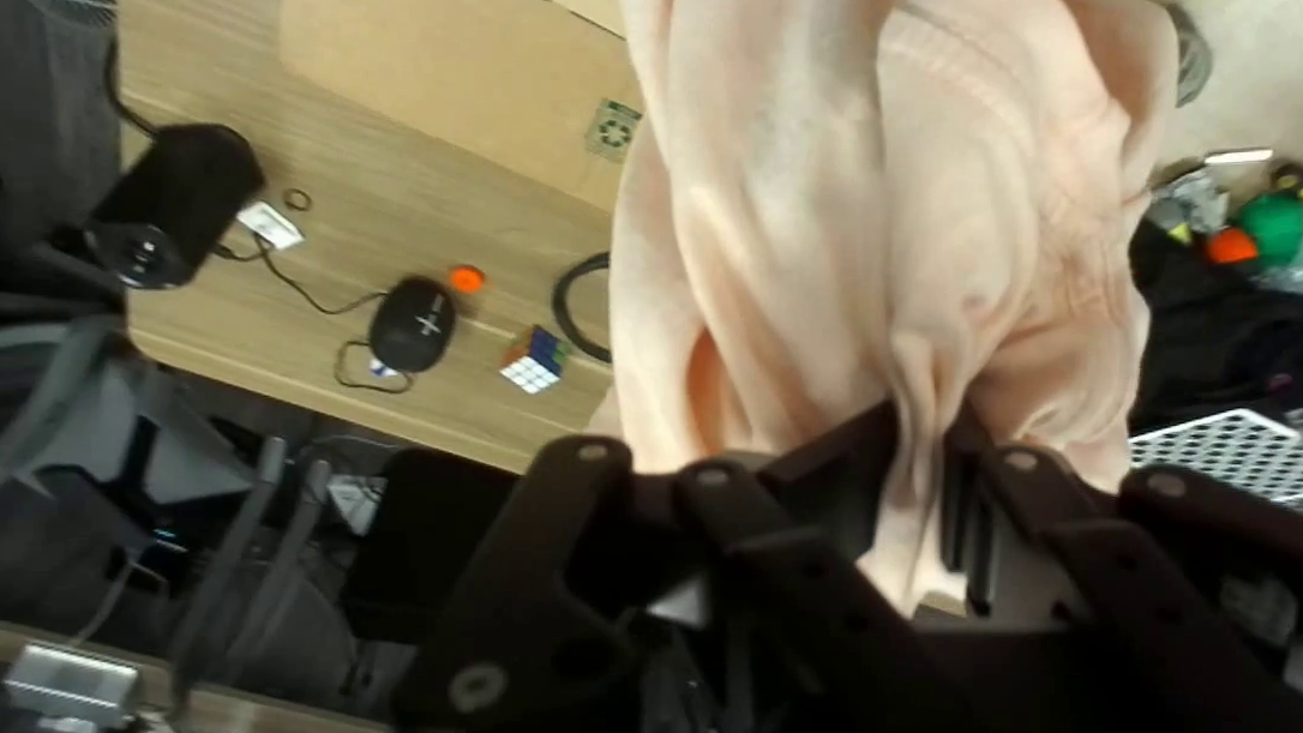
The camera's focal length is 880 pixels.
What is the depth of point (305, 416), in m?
2.78
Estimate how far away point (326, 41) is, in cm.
60.5
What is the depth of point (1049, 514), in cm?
11.4
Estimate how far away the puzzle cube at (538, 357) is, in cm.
119.7
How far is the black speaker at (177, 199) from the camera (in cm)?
94.7
